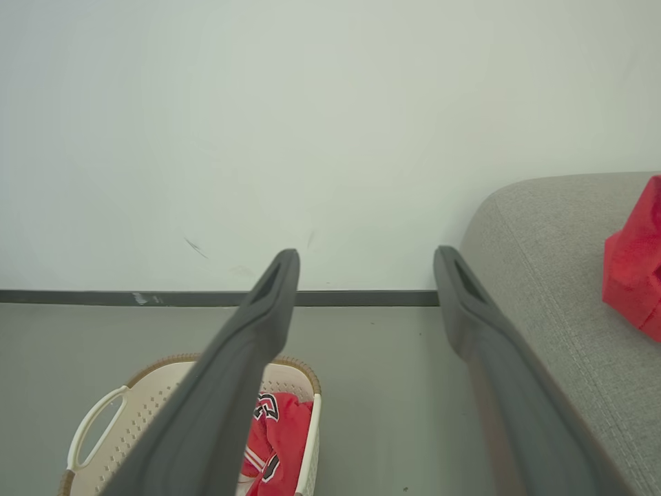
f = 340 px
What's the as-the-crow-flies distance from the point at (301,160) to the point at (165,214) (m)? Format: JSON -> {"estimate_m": 0.315}
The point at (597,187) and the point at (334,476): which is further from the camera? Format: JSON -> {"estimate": "point at (334,476)"}
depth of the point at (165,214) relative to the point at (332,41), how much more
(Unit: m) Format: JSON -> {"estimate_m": 0.228}
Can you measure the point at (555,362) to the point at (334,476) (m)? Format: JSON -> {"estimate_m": 0.384}
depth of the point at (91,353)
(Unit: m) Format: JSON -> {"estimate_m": 0.758}
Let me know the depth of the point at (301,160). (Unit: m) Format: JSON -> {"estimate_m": 0.584}
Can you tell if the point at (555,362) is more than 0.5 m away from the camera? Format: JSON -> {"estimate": false}
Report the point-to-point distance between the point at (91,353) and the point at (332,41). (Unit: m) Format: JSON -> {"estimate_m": 0.789}
